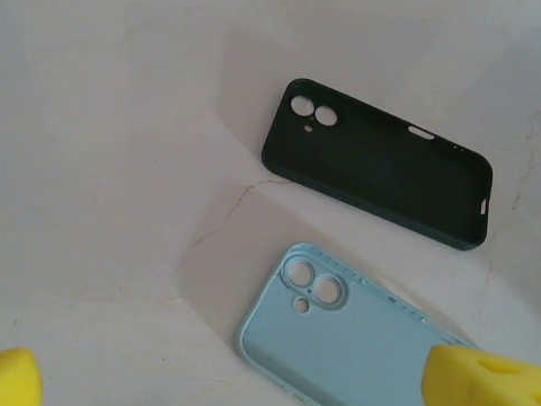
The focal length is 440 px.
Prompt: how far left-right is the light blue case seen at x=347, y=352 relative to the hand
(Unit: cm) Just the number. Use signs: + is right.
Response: 6.3

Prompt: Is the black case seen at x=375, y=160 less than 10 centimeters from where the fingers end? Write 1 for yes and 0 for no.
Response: 0

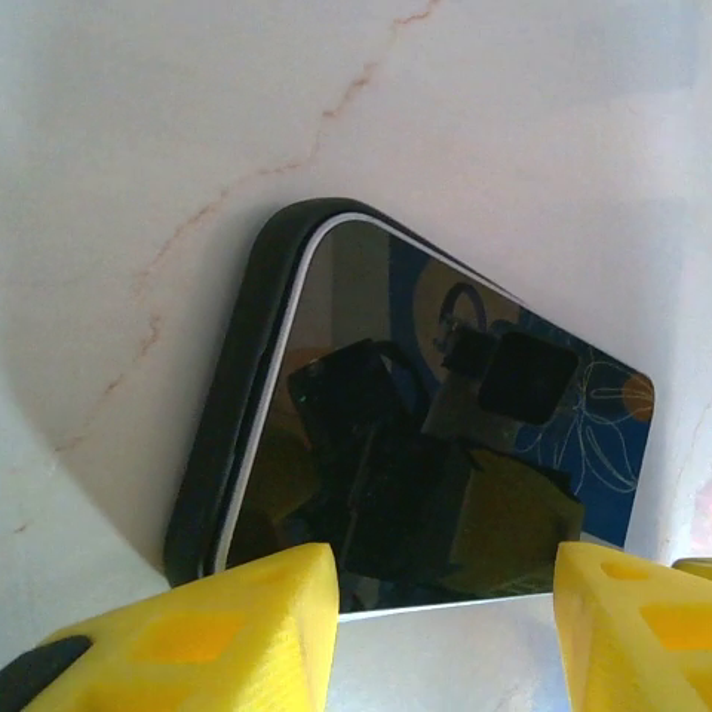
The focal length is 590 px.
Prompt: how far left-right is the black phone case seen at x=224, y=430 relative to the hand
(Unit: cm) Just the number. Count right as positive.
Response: -3.4

